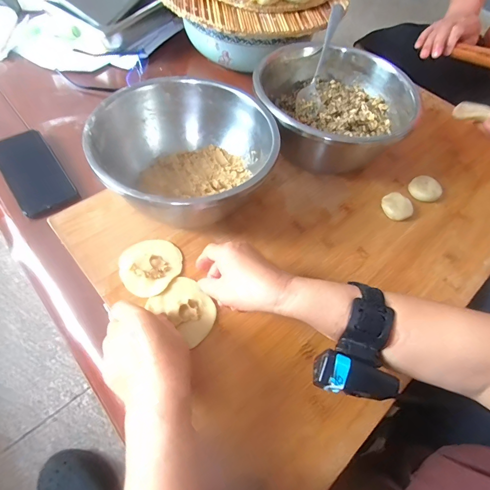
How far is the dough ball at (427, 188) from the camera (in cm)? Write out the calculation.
Edge pixels: (407, 188), (442, 188)
Real span ≈ 5.5 cm
Apparent span = 442 - 407 = 35 px
Focal length ≈ 320 px
Distance from the camera = focal length · real span / apparent span = 320 · 5.5 / 35 = 50.3 cm
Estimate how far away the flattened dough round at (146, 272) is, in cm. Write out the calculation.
Edge pixels: (118, 269), (182, 269)
Real span ≈ 8.1 cm
Apparent span = 182 - 118 = 64 px
Distance from the camera = focal length · real span / apparent span = 320 · 8.1 / 64 = 40.5 cm
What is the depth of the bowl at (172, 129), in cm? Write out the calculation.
Edge pixels: (82, 149), (280, 149)
Real span ≈ 27.0 cm
Apparent span = 280 - 82 = 198 px
Distance from the camera = focal length · real span / apparent span = 320 · 27.0 / 198 = 43.6 cm
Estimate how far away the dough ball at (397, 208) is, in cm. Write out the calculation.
Edge pixels: (381, 206), (413, 206)
Real span ≈ 4.9 cm
Apparent span = 413 - 381 = 32 px
Distance from the camera = focal length · real span / apparent span = 320 · 4.9 / 32 = 49.0 cm
